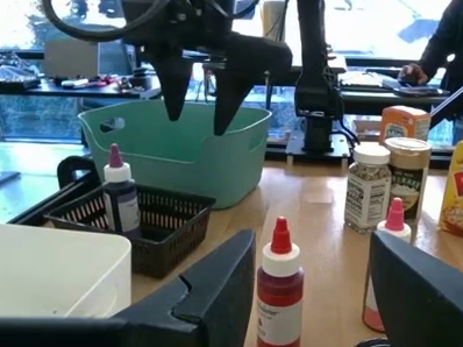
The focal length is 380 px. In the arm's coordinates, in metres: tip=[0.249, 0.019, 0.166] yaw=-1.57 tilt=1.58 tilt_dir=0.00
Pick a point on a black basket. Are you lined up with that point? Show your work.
Black basket: pixel (173, 243)
Spot straight below the gripper: below the picture
Offset right in the picture ≈ -0.111 m
Offset up in the picture ≈ 0.244 m
Picture right, in the arm's axes = (cos(yaw), sin(yaw)) = (cos(-1.57), sin(-1.57)) = (0.001, -1.000)
Picture up, in the arm's axes = (-sin(yaw), cos(yaw)) = (1.000, 0.001)
Move = offset right * picture right + offset up * picture up = -0.111 * (0.001, -1.000) + 0.244 * (1.000, 0.001) = (0.244, 0.111) m
Goal = tip + move = (0.249, 0.019) + (0.244, 0.111) = (0.493, 0.130) m
Length of the move = sqrt(0.244^2 + 0.111^2) = 0.268 m
Lined up (within 0.02 m)? 0.268 >= 0.02, so no
